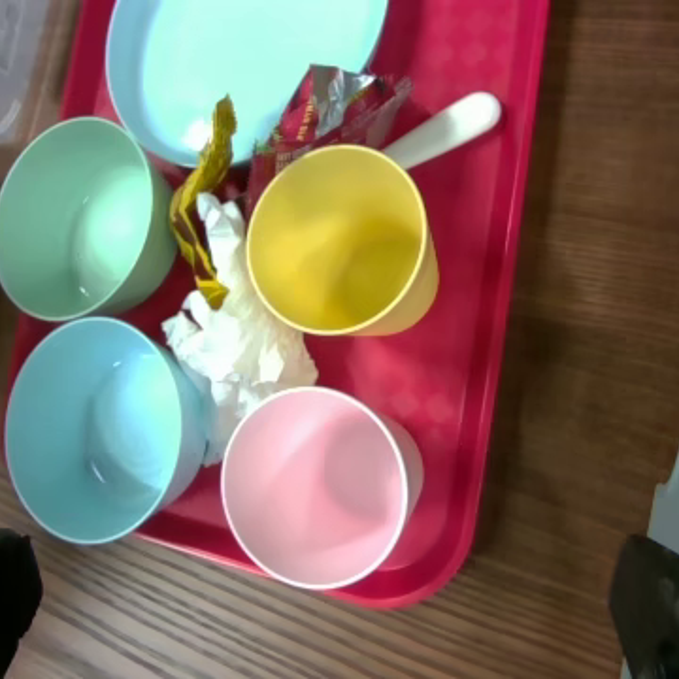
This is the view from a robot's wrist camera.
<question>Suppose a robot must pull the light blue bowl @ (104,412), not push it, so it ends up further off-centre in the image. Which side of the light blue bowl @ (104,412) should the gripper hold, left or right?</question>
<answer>Left</answer>
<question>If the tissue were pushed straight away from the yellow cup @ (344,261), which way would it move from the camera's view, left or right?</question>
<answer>Left</answer>
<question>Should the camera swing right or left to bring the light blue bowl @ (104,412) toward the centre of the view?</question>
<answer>Left</answer>
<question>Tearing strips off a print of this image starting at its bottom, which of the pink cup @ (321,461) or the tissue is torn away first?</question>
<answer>The pink cup</answer>
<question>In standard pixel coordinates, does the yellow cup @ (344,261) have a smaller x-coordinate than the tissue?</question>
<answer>No</answer>
